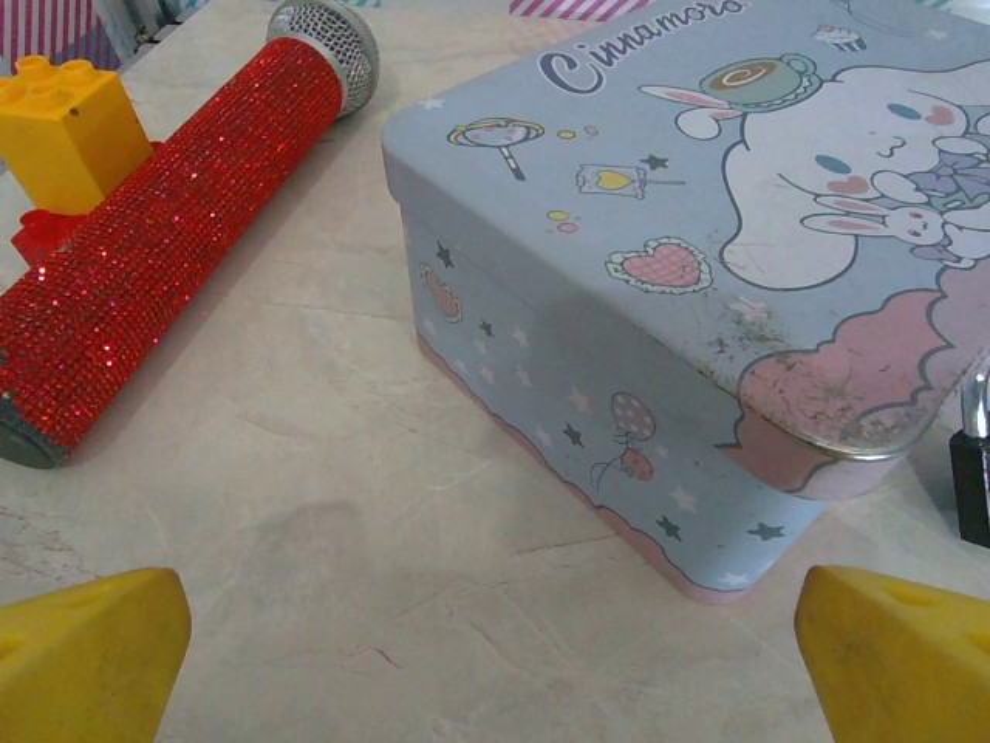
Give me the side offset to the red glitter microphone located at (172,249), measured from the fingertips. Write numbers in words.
ten centimetres to the left

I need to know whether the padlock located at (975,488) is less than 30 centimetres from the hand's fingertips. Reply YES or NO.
YES

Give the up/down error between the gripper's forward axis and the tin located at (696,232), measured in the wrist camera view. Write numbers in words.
four centimetres up

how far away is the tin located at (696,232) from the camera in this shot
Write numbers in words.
twelve centimetres

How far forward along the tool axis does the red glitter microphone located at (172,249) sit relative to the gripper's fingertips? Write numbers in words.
twelve centimetres

